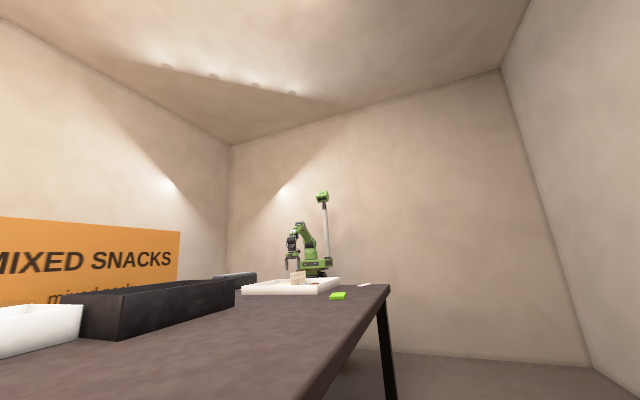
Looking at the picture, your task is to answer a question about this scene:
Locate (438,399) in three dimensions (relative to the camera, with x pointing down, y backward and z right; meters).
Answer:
(1.292, -1.489, 0.768)

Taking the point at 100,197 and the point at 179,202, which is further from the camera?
the point at 179,202

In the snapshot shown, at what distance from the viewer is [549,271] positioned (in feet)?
6.37

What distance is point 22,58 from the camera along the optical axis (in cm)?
171.4

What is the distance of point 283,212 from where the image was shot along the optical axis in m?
3.06

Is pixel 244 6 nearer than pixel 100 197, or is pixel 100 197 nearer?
pixel 244 6

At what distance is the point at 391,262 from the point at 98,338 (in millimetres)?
2241

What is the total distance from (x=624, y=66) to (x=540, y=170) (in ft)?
3.36

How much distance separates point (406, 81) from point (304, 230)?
1964 millimetres

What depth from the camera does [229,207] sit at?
3.43 m

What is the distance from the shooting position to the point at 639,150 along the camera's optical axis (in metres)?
1.15

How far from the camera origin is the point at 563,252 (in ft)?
6.14

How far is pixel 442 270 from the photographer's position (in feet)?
7.33

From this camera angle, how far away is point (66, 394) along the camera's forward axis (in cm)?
42.8

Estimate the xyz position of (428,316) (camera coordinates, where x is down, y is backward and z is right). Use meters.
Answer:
(1.116, -2.202, 1.039)

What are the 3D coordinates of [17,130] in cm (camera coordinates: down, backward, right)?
(-49.5, -163.8, -215.6)

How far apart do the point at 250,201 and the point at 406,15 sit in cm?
268.9

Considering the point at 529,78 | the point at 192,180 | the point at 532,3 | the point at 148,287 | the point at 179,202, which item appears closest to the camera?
the point at 148,287

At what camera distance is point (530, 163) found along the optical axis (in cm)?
214.2

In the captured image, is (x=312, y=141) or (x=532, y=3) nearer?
(x=532, y=3)

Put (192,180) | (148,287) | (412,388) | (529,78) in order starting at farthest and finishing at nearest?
1. (192,180)
2. (529,78)
3. (412,388)
4. (148,287)

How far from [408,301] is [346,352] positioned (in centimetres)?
195.2

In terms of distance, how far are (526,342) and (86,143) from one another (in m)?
4.09
